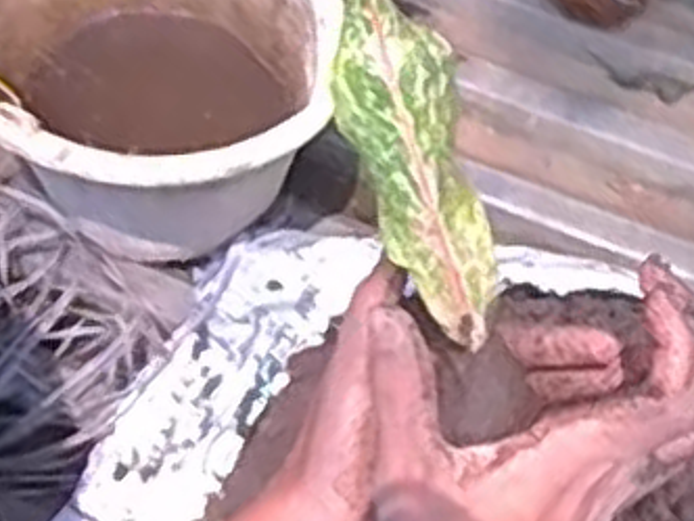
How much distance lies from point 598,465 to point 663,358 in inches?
1.71

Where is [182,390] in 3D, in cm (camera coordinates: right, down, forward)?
(-9.6, 7.5, 78.0)

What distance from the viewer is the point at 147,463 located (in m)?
0.770

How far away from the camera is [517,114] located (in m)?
0.921

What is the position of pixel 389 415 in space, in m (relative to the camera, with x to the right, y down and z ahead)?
(0.015, 0.053, 0.454)

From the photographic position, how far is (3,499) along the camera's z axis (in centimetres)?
78.3

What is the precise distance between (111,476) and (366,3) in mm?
432

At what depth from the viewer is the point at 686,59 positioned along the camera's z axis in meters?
0.934

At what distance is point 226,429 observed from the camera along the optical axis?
752 mm

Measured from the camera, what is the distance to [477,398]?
1.568ft

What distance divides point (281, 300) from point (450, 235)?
347 millimetres

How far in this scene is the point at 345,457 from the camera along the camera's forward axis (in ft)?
1.604

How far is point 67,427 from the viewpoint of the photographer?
2.606ft

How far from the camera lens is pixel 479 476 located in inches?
18.19

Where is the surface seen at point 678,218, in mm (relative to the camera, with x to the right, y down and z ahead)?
(232, -29, 897)
